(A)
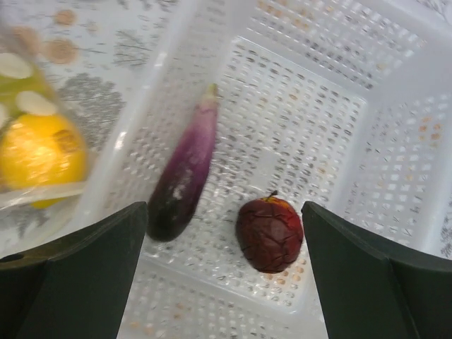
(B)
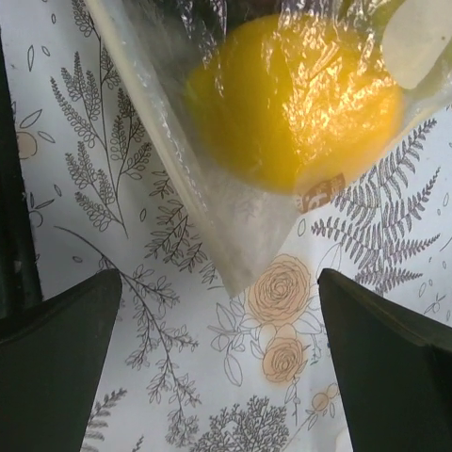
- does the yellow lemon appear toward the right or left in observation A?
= left
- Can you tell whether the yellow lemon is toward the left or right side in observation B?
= right
